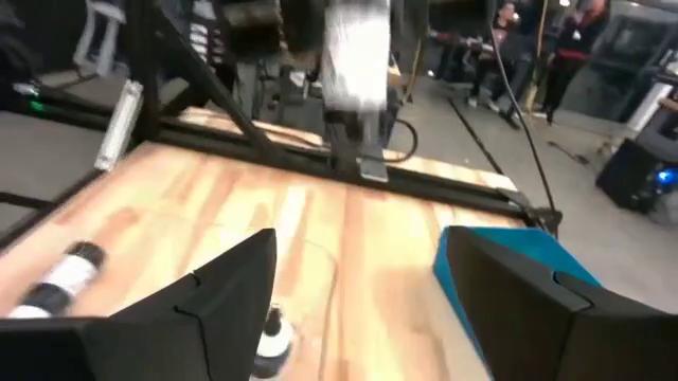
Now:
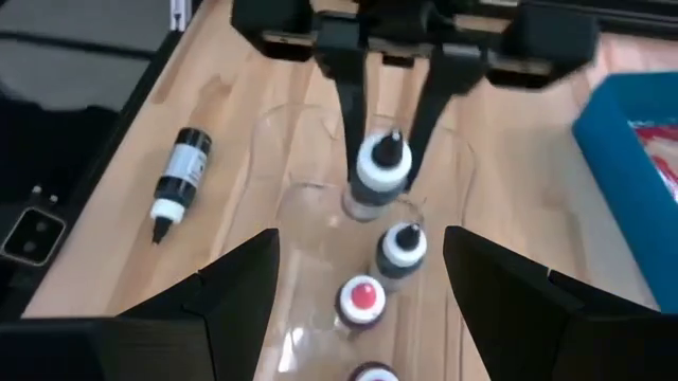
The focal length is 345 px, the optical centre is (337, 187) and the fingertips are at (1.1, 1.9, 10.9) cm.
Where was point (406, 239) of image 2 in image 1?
[271, 323]
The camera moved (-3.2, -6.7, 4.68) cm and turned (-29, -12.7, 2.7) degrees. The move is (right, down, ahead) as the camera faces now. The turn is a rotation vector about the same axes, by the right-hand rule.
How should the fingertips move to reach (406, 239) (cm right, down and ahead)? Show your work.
Match in image 1: (271, 323)
Lens distortion: small
Without the rotation = (271, 323) rotated by (29, 12.7, -2.7) degrees = (353, 141)
Disparity in y = 141 - 239 = -98 px
Pixels from centre = 141 - 187 = -46 px
Depth = (focal length * move down - pixels from centre * move ahead) / disparity = (345 * (-6.7) - (-46) * 4.68) / (-98) = (-2311.5 - (-215.28)) / (-98) = -2096.22 / (-98) = 21.4 cm
Right of the camera = (x - centre x) * depth / focal length = (406 - 337) * 21.4 / 345 = 4.3 cm
Down from the camera = (y - centre y) * depth / focal length = (239 - 187) * 21.4 / 345 = 3.2 cm
From the fingertips = (right, down, depth) - fingertips = (4.3, 3.2, 21.4) - (1.1, 1.9, 10.9) = (3.2, 1.3, 10.5) cm
Is that point where the fingertips would close? no
